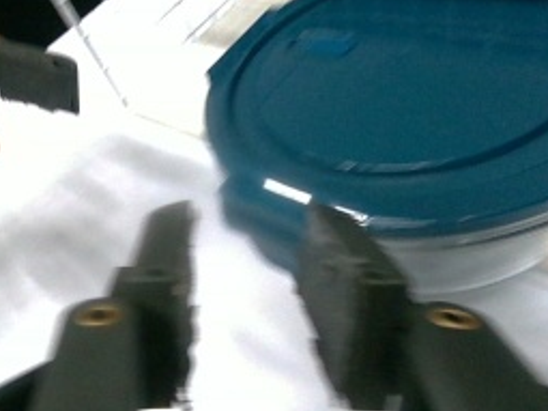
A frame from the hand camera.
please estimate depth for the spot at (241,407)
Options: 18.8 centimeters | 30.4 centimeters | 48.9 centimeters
18.8 centimeters
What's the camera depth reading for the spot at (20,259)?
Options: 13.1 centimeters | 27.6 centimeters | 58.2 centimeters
27.6 centimeters
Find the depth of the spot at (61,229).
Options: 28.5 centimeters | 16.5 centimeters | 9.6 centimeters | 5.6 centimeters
28.5 centimeters
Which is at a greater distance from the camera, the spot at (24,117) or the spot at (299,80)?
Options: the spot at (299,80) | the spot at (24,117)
the spot at (24,117)
